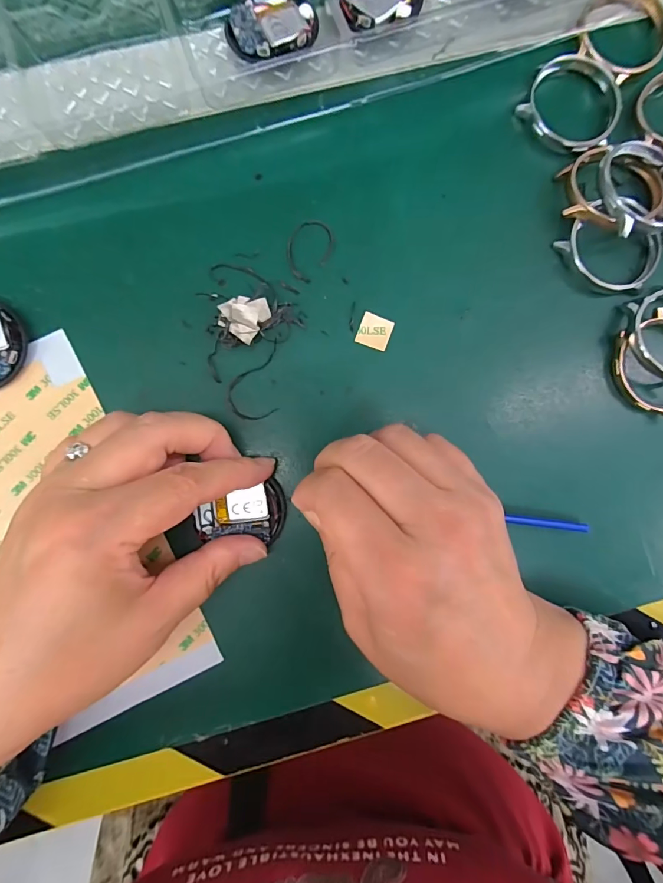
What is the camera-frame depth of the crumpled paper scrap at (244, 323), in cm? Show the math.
Edge pixels: (218, 318), (271, 318)
Physical size parallel to the image plane ≈ 2.4 cm
Apparent size = 271 − 218 = 53 px
Focal length ≈ 410 px
Distance = focal length × physical size / apparent size = 410 × 2.4 / 53 = 18.6 cm
